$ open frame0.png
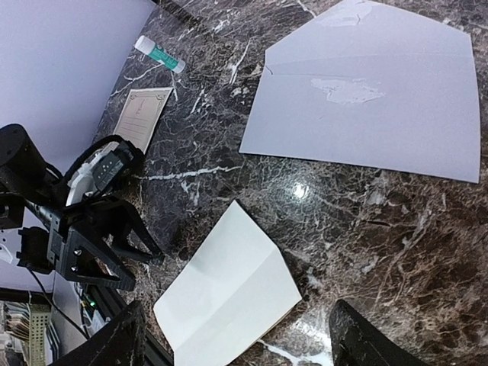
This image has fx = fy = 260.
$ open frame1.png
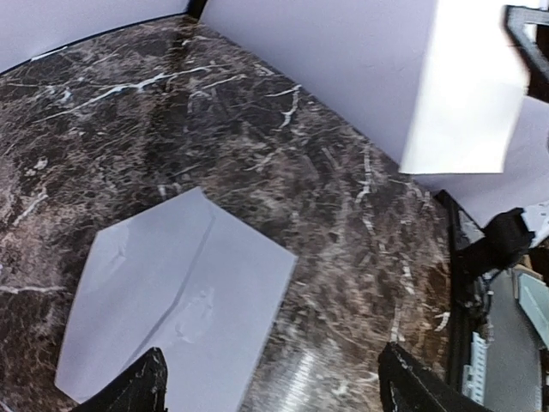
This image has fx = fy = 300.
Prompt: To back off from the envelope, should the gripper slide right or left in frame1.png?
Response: Right.

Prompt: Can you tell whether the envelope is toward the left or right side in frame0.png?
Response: Right.

